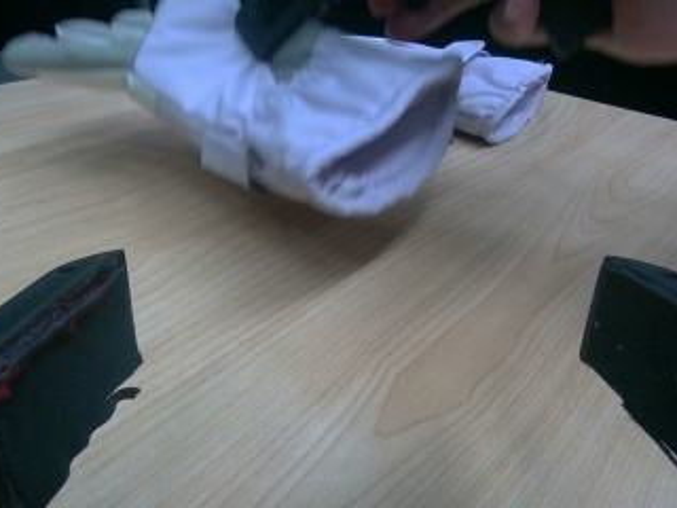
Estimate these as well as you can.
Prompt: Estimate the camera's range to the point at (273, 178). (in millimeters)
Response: approx. 185 mm

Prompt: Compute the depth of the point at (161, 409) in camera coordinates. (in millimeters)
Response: approx. 145 mm

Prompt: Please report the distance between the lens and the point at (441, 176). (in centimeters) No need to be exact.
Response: approx. 28 cm

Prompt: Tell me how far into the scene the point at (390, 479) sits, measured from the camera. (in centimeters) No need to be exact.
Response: approx. 13 cm

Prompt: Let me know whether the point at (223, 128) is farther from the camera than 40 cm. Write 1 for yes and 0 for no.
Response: 0

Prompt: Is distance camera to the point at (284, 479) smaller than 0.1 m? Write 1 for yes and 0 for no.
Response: 0

